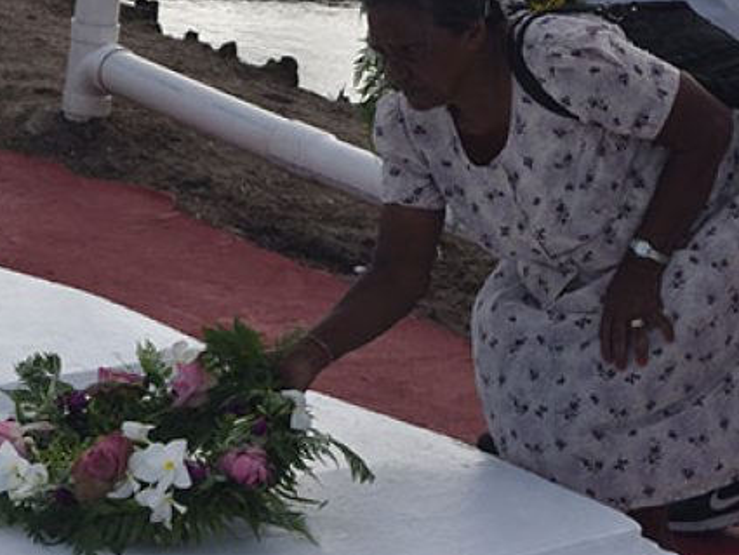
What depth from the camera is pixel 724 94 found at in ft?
10.0

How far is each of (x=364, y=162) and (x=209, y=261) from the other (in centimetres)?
44

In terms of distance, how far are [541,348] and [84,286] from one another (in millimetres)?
1841

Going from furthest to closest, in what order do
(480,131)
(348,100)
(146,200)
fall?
(348,100), (146,200), (480,131)

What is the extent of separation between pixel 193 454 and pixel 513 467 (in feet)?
1.53

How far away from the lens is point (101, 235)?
5.09 meters

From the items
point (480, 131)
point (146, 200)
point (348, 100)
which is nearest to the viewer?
point (480, 131)

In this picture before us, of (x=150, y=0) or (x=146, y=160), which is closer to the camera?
(x=146, y=160)

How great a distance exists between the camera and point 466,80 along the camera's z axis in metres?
2.88

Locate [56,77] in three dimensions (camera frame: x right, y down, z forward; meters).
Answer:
(-0.90, -0.57, 6.34)

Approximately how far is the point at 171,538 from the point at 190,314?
2.20 meters

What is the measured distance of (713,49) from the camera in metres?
3.10

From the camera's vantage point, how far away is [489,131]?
9.75 feet

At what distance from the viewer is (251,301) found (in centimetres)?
473

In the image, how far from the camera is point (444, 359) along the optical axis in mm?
4439

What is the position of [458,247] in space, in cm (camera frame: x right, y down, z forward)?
(21, -7, 519)

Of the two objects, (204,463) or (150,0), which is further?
(150,0)

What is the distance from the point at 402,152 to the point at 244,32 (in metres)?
6.03

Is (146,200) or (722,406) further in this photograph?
(146,200)

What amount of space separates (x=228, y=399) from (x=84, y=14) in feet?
10.3

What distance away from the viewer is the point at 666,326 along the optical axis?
9.87ft

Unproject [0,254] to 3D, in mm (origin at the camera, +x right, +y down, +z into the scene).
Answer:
(-816, -50, 4893)

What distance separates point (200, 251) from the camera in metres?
5.06
